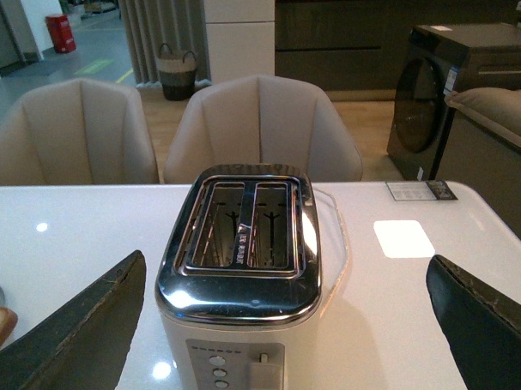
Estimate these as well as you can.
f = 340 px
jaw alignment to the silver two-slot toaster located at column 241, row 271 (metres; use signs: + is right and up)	-0.023, -0.149
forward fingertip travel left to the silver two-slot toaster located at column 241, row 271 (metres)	0.153
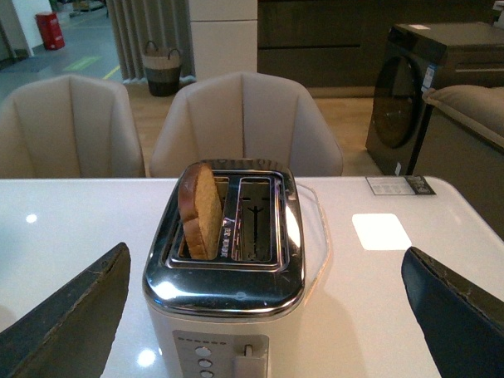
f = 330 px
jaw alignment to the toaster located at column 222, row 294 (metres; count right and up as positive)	-0.022, -0.150
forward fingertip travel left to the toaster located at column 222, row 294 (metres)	0.117
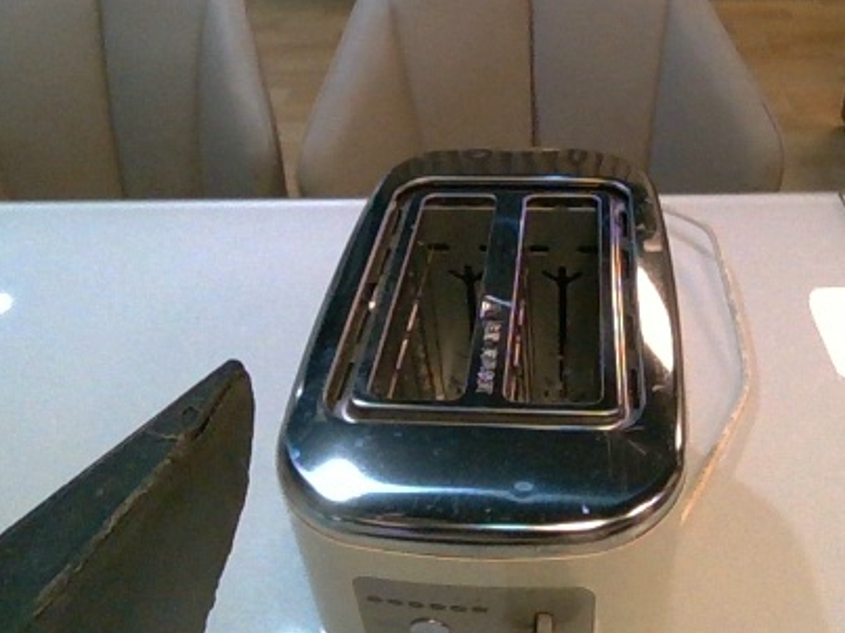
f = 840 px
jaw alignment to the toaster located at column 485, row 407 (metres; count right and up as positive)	-0.024, -0.151
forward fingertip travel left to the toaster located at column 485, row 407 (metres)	0.156
